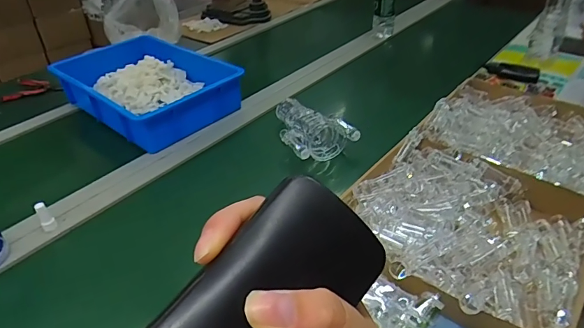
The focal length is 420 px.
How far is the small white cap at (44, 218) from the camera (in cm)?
66.0
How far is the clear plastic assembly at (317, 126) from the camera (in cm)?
84.7
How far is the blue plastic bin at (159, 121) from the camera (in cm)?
98.2
